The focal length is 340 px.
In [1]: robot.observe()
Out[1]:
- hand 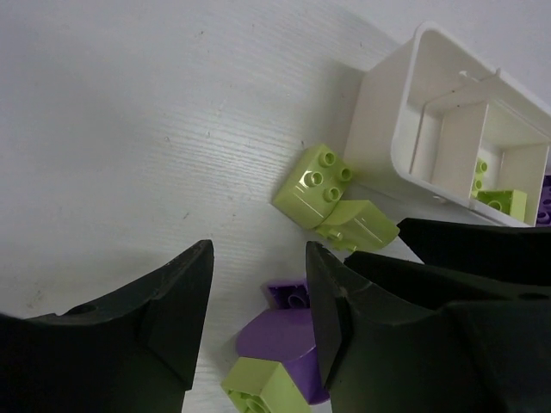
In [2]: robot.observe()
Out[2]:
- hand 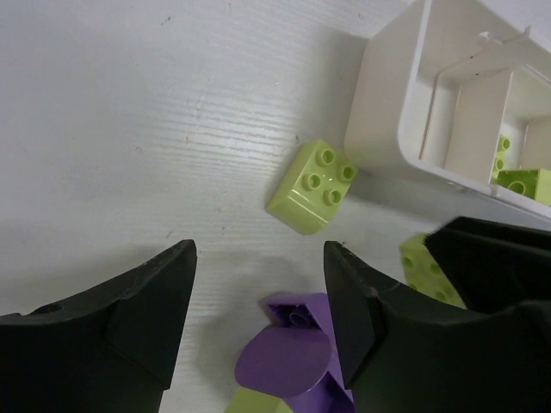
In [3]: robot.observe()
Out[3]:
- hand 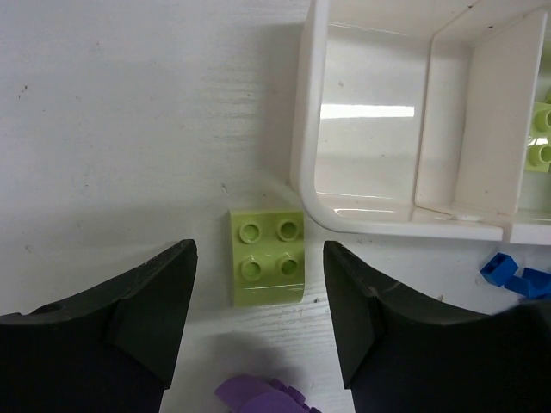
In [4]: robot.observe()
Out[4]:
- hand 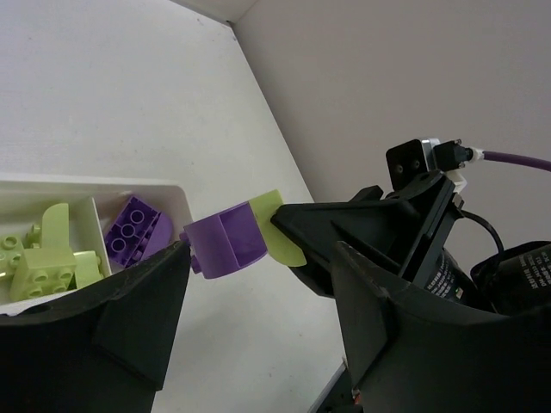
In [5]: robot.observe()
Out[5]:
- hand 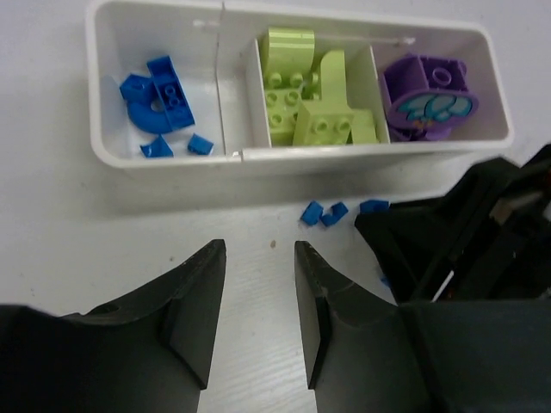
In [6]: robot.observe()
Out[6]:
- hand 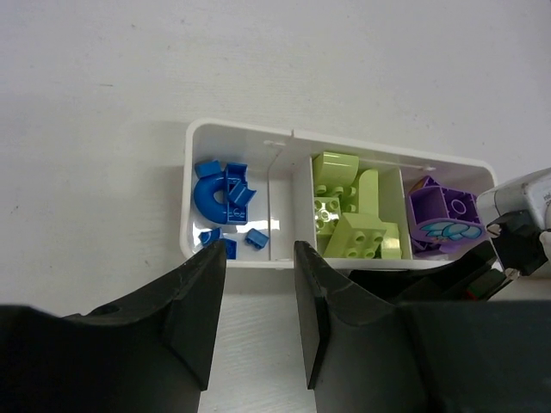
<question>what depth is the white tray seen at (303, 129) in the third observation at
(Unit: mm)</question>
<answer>About 106 mm.</answer>
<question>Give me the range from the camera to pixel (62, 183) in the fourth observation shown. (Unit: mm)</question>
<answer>Close to 264 mm.</answer>
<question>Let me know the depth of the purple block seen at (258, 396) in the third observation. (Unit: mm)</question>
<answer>The camera is 137 mm from the purple block seen at (258, 396) in the third observation.</answer>
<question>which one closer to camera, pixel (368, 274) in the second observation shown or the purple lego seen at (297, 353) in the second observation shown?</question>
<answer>Pretty sure it's pixel (368, 274) in the second observation shown.</answer>
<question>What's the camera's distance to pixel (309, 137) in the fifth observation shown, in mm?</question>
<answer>It's about 217 mm away.</answer>
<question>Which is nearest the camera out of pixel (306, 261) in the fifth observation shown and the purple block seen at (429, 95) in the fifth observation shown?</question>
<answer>Pixel (306, 261) in the fifth observation shown, it seems.</answer>
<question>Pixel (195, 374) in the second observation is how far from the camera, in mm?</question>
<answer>About 185 mm from the camera.</answer>
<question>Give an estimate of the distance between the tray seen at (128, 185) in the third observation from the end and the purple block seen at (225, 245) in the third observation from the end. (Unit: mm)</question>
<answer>179 mm or so.</answer>
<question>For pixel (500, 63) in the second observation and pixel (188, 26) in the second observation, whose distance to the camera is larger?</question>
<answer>The farther one is pixel (500, 63) in the second observation.</answer>
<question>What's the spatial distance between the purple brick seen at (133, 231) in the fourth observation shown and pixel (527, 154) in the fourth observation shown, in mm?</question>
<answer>581 mm or so.</answer>
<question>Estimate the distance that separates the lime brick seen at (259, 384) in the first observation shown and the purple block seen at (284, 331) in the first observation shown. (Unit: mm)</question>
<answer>Looks like 32 mm.</answer>
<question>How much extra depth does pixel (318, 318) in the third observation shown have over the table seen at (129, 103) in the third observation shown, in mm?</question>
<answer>Roughly 25 mm farther from the camera.</answer>
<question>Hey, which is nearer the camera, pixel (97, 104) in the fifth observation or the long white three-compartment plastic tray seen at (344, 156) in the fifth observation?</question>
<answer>That's pixel (97, 104) in the fifth observation.</answer>
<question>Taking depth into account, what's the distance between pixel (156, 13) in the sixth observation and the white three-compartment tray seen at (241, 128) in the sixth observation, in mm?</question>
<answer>Somewhere around 164 mm.</answer>
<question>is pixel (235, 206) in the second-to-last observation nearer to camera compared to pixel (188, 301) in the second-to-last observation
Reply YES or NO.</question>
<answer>NO</answer>
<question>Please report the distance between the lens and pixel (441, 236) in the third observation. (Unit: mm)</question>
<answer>Around 113 mm.</answer>
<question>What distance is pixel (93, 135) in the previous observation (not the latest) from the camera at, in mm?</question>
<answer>Its depth is about 164 mm.</answer>
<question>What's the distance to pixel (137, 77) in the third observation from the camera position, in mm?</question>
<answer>Its depth is about 146 mm.</answer>
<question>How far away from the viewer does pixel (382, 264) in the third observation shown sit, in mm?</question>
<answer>Pixel (382, 264) in the third observation shown sits about 175 mm away.</answer>
